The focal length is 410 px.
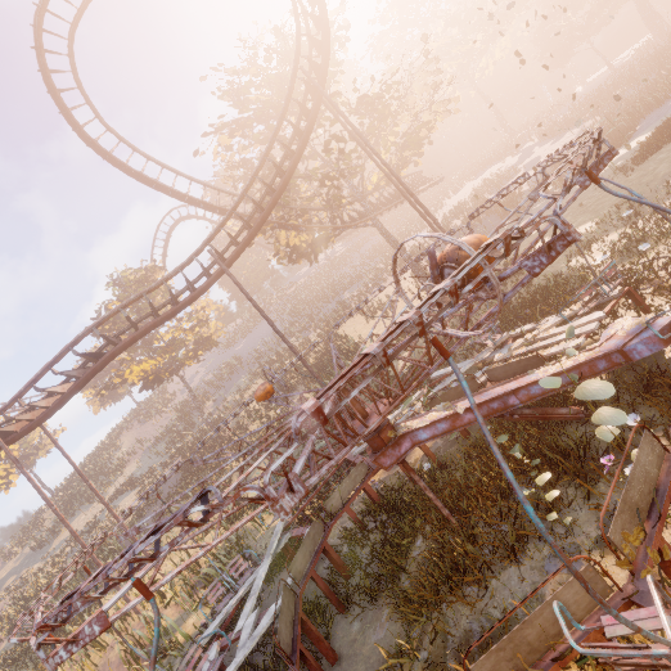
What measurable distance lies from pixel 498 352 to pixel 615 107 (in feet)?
116

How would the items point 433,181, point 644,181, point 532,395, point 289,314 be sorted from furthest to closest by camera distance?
point 289,314
point 433,181
point 644,181
point 532,395

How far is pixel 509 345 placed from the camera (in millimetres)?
10957

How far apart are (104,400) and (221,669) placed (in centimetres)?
5352

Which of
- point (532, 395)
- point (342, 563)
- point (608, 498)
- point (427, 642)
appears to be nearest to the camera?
point (608, 498)

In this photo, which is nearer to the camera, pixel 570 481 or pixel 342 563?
pixel 570 481

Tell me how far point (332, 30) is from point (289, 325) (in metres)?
30.3

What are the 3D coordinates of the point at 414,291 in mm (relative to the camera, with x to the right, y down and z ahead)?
(5789, -3385, 30941)

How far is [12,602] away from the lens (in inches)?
1210

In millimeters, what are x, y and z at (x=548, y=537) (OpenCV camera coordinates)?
(1055, 1006, 2190)

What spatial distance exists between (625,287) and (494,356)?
10.7ft

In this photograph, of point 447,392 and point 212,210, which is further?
point 212,210

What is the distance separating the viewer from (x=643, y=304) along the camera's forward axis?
9.17 meters

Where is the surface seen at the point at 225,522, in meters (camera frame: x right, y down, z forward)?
(-5.04, 8.41, 18.87)

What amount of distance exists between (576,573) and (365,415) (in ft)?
16.9

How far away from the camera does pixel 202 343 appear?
3565 centimetres

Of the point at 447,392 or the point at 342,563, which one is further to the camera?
the point at 447,392

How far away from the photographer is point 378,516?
32.9 feet

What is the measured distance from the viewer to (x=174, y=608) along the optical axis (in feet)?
50.8

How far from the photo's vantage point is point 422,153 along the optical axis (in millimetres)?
30995

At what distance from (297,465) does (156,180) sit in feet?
73.1

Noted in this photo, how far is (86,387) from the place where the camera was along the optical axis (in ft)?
172

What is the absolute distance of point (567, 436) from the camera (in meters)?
7.48
